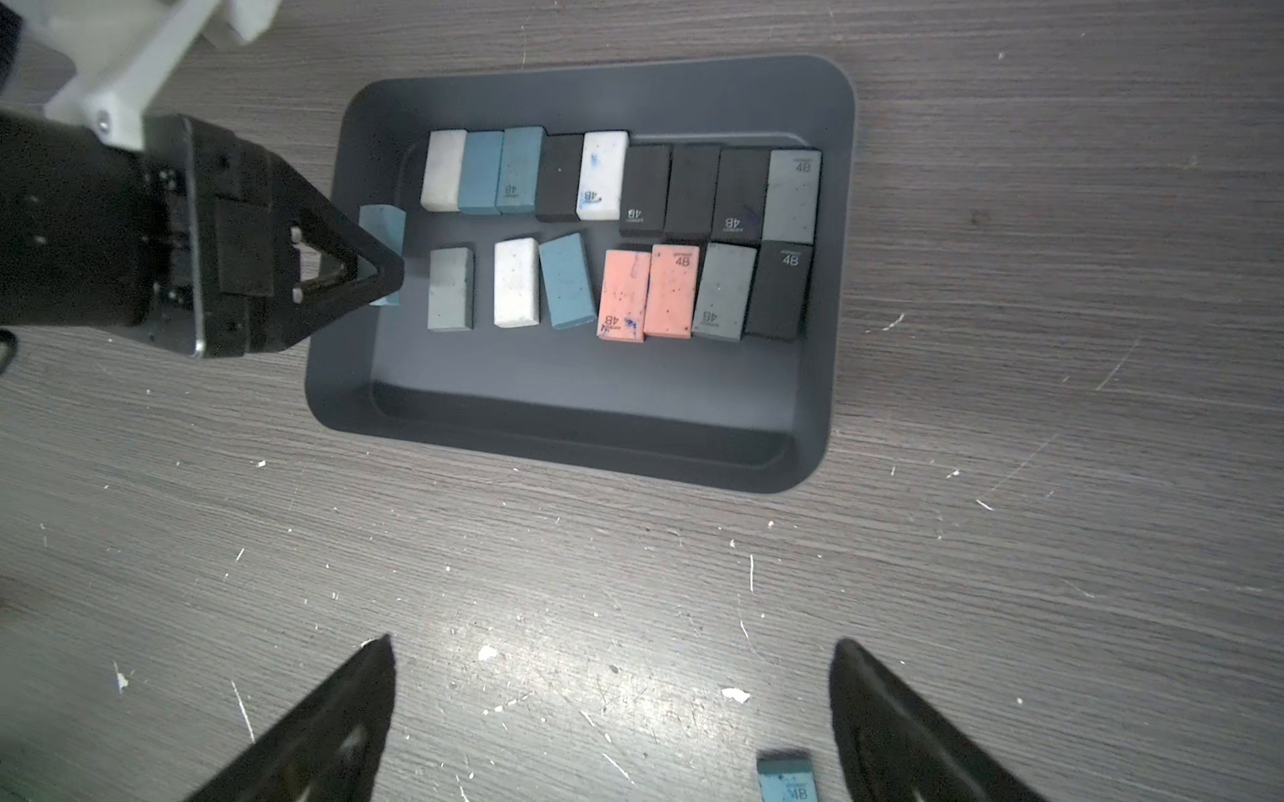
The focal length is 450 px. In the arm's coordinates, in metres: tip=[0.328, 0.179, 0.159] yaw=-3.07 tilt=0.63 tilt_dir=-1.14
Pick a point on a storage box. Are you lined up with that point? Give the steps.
Storage box: pixel (583, 430)
Where the gripper would land, going straight down: (692, 542)
Offset right in the image ~ -0.059 m
Offset up in the image ~ 0.055 m
Image right, in the arm's axes = (cos(yaw), sin(yaw)) = (cos(-3.07), sin(-3.07)) = (-0.997, -0.072)
Image up, in the arm's axes = (-sin(yaw), cos(yaw)) = (0.072, -0.997)
Move = offset right * image right + offset up * image up = -0.059 * (-0.997, -0.072) + 0.055 * (0.072, -0.997) = (0.063, -0.051) m
Target = tip + move = (0.328, 0.179) + (0.063, -0.051) = (0.391, 0.128) m
Length of the move = sqrt(0.063**2 + (-0.051)**2) = 0.081 m
Lined up (within 0.02 m)? 0.081 >= 0.02, so no
